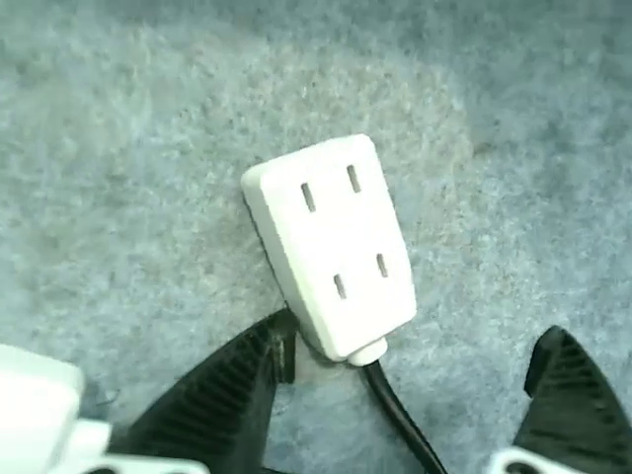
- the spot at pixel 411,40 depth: 5.4 inches
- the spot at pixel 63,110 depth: 4.0 inches
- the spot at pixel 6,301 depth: 3.8 inches
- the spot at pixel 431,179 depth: 5.5 inches
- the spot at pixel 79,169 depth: 4.1 inches
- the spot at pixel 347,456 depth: 5.1 inches
